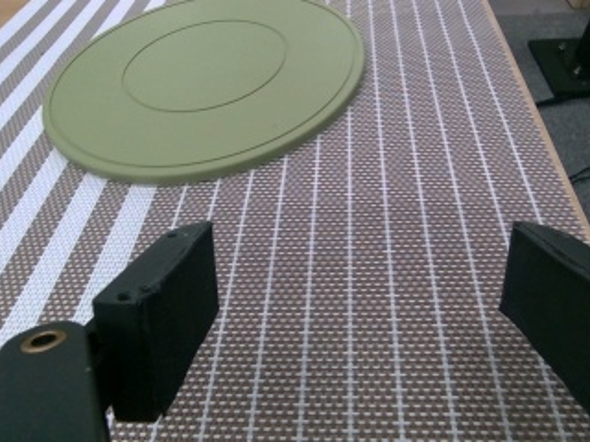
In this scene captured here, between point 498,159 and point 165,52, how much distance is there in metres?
0.18

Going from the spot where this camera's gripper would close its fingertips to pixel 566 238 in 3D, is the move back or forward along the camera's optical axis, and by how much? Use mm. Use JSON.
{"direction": "back", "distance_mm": 32}

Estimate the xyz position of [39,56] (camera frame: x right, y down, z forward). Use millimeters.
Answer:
(-149, -97, 246)

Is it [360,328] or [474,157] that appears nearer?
[360,328]

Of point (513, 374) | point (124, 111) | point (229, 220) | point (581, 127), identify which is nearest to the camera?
point (513, 374)

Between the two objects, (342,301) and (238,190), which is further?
(238,190)

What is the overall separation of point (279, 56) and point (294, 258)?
0.12 m

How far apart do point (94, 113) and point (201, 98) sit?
0.165 ft

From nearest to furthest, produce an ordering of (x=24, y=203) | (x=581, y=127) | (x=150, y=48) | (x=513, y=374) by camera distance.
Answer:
(x=513, y=374) → (x=24, y=203) → (x=150, y=48) → (x=581, y=127)

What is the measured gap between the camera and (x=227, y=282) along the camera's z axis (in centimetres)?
13.2

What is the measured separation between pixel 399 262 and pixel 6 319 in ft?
0.42

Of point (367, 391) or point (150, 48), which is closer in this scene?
point (367, 391)

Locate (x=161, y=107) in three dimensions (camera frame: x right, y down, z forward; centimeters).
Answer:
(-6.1, -5.2, 18.9)

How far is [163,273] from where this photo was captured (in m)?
0.07

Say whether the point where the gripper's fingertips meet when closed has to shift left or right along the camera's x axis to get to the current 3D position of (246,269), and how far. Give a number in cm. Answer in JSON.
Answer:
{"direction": "left", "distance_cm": 3.4}

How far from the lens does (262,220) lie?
0.15m

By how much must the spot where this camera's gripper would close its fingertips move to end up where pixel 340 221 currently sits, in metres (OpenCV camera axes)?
(-0.002, -0.006, 0.029)

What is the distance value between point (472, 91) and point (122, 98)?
16.4 centimetres

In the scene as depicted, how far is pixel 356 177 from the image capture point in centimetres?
15.3

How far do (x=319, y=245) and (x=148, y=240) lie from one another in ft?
0.20

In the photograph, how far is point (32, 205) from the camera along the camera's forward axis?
0.17 metres

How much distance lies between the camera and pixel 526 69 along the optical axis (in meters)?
1.26

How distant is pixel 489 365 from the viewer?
104 millimetres

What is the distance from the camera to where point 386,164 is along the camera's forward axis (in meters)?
0.15

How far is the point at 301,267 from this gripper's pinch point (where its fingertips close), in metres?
0.03

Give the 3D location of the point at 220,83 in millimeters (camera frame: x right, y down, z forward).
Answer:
(-35, -66, 195)

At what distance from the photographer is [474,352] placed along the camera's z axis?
0.351ft
